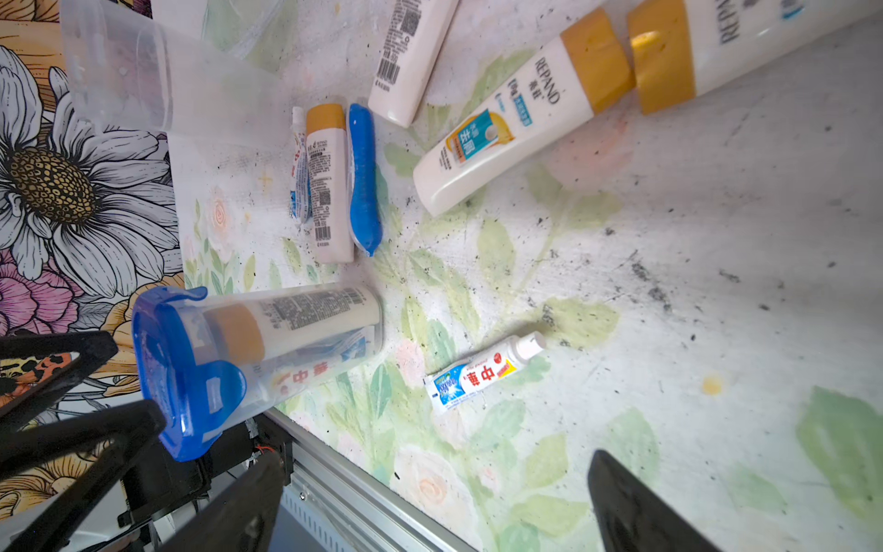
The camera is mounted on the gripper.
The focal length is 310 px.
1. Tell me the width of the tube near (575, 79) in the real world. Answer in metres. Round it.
About 0.04 metres across.
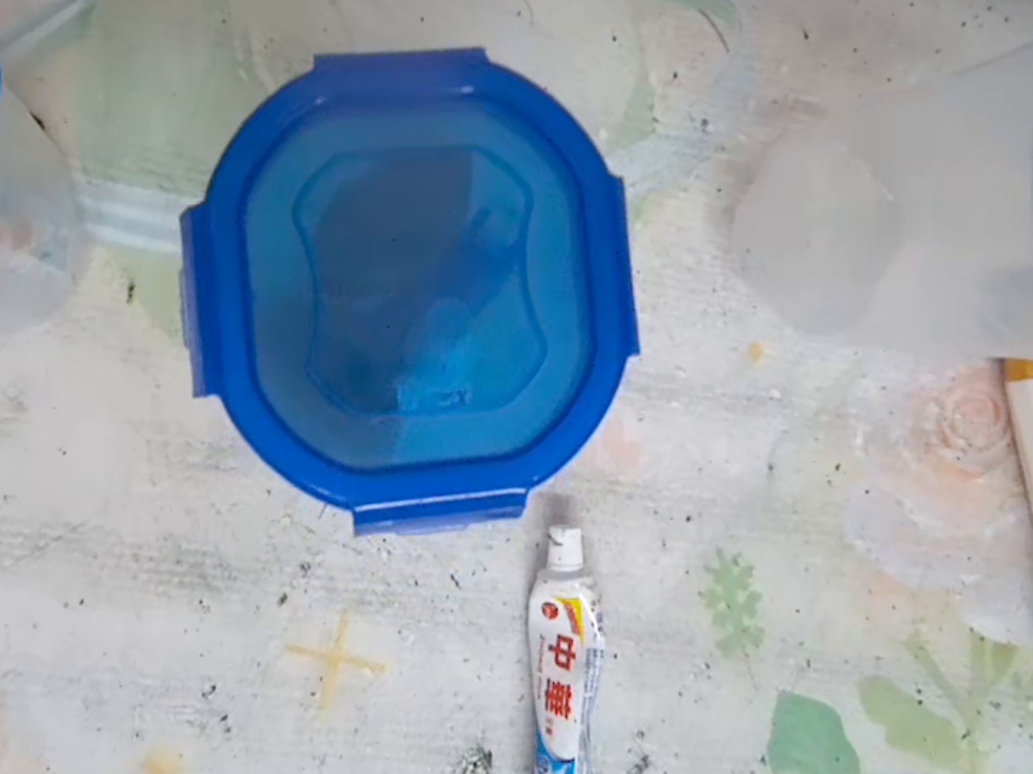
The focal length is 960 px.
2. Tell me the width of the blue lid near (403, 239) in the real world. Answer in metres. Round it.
About 0.08 metres across.
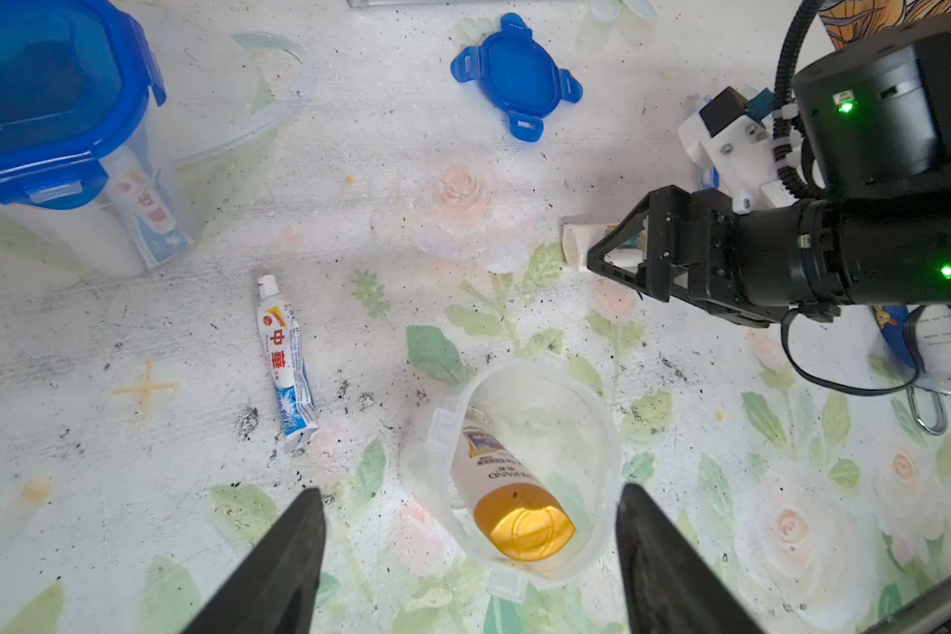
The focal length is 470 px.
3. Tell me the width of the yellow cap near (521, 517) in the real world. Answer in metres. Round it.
About 0.03 metres across.
